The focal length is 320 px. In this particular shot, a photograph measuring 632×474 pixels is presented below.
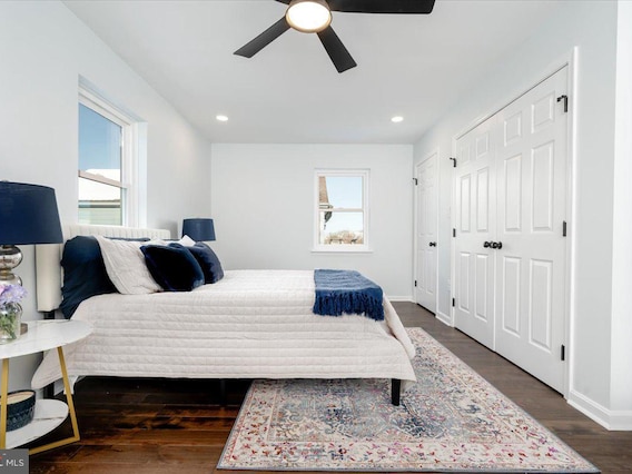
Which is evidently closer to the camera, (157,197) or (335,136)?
(157,197)

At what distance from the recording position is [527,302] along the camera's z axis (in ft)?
7.75

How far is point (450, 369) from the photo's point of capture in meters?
2.41

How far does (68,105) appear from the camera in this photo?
2.08m

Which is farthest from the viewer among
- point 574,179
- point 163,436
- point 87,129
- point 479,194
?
point 479,194

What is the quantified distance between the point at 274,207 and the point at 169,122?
2.00 m

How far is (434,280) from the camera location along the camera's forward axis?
418 cm

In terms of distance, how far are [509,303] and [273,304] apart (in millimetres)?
1930

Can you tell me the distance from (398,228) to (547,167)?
2.99 m

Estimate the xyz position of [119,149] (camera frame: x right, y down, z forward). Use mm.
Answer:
(-1824, -809, 2939)

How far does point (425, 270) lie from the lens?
4537 mm

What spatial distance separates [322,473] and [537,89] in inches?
106

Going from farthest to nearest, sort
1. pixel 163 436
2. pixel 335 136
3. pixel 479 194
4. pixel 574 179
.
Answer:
pixel 335 136
pixel 479 194
pixel 574 179
pixel 163 436

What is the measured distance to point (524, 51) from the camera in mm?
2418

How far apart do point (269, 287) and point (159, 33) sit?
6.47ft

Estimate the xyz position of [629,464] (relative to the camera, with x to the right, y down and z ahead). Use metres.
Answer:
(1.37, 1.00, 1.44)

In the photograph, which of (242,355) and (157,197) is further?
(157,197)

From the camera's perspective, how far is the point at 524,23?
2231 mm

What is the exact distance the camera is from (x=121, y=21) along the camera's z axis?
2.15 meters

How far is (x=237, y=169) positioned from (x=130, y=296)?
348 cm

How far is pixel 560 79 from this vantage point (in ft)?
6.82

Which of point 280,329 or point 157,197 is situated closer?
point 280,329

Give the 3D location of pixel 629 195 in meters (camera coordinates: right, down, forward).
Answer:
(1.60, -0.21, 1.69)
